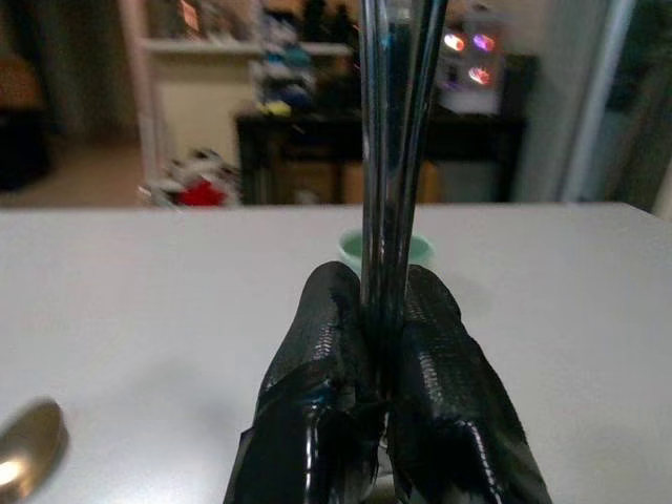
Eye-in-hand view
For this image, determine the depth of the spot at pixel (x=416, y=170). I need it in mm. Use a full sentence. -> From the viewpoint of this photo, the spot at pixel (x=416, y=170) is 66 mm away.
In this photo, does the spot at pixel (x=160, y=481) lie less than 100 mm from the point the shot was taken from? Reply YES or NO. -> NO
How far is the spot at pixel (x=119, y=416) from where the picture was taken? I need it in mm. Use a full sentence. -> From where the picture was taken, the spot at pixel (x=119, y=416) is about 274 mm away.
